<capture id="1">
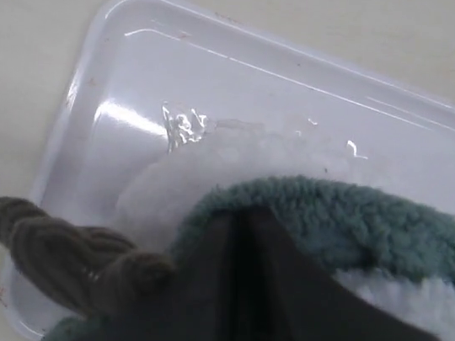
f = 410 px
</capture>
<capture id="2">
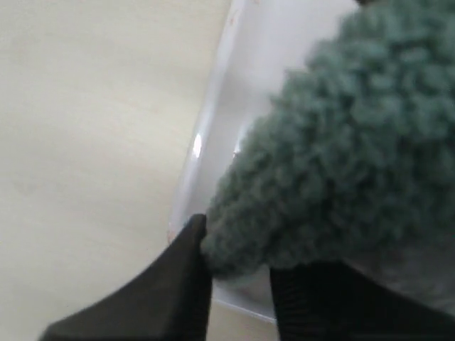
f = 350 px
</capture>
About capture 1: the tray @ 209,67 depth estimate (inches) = 9.3
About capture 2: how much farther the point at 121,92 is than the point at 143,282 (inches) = 4.2
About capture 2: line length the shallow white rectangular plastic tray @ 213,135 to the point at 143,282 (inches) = 4.1
